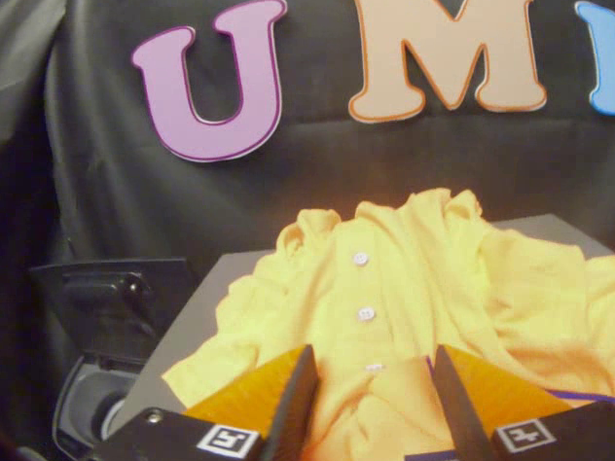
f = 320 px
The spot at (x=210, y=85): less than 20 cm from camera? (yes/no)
no
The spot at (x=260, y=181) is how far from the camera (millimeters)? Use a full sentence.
From the viewpoint of this photo, the spot at (x=260, y=181) is 526 mm away.
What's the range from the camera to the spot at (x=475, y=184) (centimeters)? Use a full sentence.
Measured from the camera, the spot at (x=475, y=184) is 45.9 cm away.
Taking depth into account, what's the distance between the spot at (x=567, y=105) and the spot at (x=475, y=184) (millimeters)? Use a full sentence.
Measured in 3D, the distance from the spot at (x=567, y=105) to the spot at (x=475, y=184) is 245 mm.
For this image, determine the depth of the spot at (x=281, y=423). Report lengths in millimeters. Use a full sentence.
Relative to the camera, the spot at (x=281, y=423) sits at a depth of 82 mm.
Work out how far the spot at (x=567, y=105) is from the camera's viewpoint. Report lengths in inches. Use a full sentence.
The camera sees the spot at (x=567, y=105) at a depth of 14.3 in.
